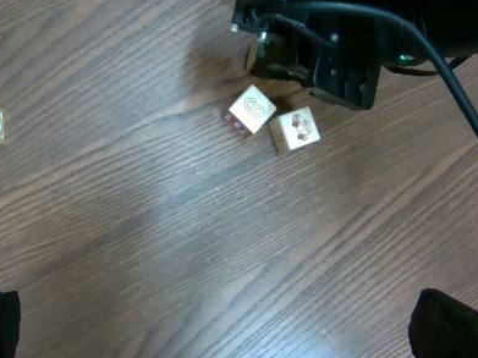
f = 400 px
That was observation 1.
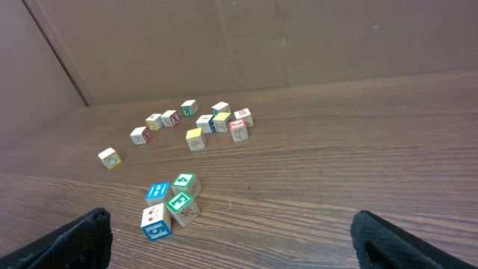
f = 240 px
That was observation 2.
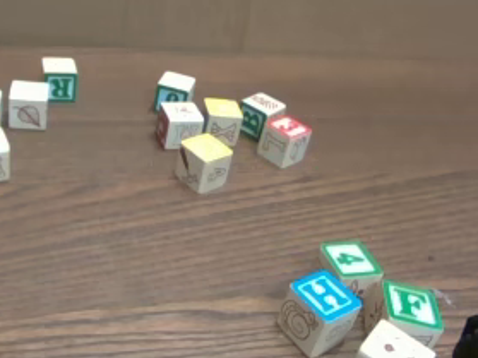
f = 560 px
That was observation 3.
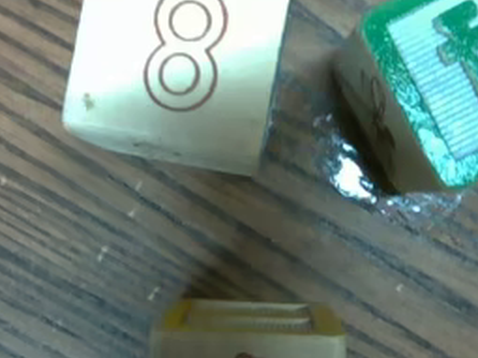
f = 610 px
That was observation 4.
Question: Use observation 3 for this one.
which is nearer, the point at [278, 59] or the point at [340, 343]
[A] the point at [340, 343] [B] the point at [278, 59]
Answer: [A]

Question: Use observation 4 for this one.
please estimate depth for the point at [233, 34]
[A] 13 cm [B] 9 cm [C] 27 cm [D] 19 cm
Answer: [B]

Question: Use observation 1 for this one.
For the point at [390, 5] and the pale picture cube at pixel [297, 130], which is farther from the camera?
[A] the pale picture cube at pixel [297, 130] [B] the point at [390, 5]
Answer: [A]

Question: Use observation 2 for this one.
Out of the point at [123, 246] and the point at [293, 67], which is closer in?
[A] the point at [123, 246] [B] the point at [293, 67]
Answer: [A]

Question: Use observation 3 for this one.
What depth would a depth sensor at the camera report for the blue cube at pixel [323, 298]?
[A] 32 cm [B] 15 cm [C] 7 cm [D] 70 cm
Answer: [A]

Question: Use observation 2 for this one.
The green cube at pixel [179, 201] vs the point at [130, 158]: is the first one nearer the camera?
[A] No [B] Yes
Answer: [B]

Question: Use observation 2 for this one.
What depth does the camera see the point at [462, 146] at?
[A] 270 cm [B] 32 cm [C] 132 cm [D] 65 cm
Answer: [B]

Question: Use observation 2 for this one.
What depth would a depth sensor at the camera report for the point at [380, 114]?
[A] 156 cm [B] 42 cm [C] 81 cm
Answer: [B]

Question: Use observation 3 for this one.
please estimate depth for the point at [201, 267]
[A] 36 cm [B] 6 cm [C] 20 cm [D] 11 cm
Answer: [A]

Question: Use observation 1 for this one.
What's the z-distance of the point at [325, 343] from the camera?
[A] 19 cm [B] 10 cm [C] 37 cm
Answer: [C]

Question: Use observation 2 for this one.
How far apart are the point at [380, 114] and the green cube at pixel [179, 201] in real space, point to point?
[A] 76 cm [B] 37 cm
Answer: [B]

